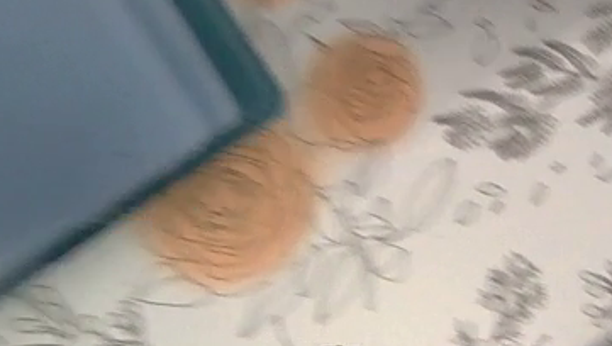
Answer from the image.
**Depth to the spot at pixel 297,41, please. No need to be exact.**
roughly 0.17 meters

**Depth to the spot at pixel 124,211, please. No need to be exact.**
roughly 0.16 meters

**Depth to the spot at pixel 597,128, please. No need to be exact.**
roughly 0.19 meters

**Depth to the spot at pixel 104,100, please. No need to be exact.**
roughly 0.15 meters

